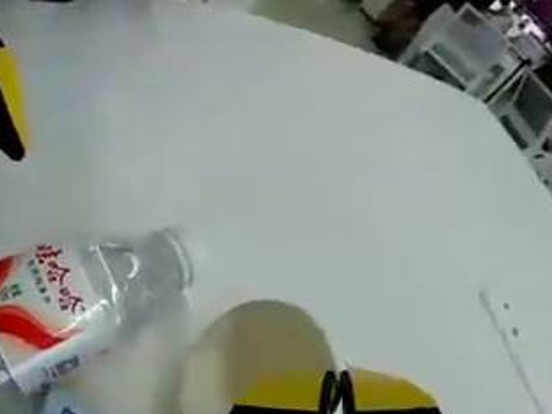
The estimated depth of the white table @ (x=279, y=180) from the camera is 0.301 meters.
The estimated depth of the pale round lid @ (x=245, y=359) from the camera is 0.136 meters.
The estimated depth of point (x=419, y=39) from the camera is 2.590 meters.
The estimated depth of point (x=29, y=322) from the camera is 0.110 meters.
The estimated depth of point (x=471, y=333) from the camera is 0.297 meters.
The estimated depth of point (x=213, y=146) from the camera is 0.287 meters.
